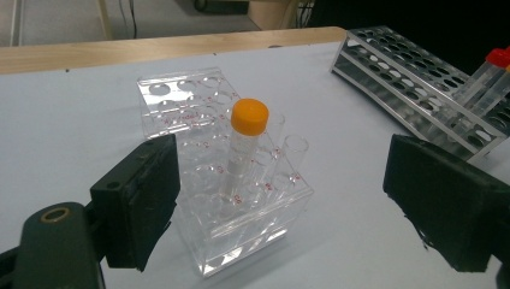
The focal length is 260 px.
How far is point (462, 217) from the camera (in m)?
0.07
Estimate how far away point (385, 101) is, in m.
0.38
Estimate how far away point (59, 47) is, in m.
0.38
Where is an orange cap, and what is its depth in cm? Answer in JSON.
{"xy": [250, 111], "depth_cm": 14.5}
